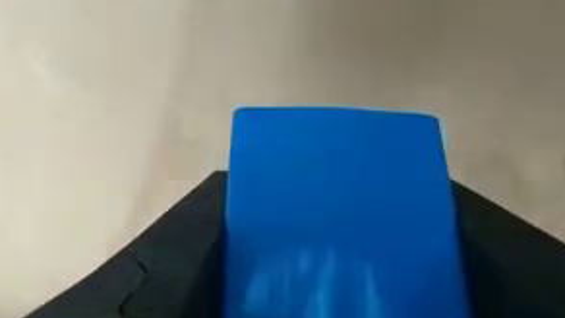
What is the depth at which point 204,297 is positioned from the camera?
0.075 meters

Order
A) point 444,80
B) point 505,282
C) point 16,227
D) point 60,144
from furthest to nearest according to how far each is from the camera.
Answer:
1. point 16,227
2. point 60,144
3. point 444,80
4. point 505,282

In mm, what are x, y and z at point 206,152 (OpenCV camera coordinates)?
(-18, -2, 151)

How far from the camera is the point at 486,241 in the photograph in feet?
0.262

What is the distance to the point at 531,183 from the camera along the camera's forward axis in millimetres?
139

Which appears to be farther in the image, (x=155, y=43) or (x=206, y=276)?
(x=155, y=43)

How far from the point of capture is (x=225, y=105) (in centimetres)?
14.1

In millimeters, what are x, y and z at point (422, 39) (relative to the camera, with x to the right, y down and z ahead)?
(27, -23, 121)

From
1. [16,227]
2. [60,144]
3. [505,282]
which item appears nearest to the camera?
[505,282]

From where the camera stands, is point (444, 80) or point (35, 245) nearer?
point (444, 80)

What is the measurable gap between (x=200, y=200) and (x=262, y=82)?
1.88 inches

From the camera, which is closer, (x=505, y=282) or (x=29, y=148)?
(x=505, y=282)

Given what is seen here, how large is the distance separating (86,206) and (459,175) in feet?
0.323

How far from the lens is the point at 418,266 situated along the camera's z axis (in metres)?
0.084

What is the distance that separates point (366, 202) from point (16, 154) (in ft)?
0.366

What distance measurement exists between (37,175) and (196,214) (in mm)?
96

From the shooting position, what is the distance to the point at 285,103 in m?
0.137

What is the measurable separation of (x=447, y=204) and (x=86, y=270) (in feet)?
0.440

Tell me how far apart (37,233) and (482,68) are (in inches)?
5.23

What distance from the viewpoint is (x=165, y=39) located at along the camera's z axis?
13.2 centimetres

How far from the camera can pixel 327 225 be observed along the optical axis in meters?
0.087

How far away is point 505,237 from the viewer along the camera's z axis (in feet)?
0.266

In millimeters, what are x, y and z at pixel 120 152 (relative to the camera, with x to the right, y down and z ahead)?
(-40, -2, 156)
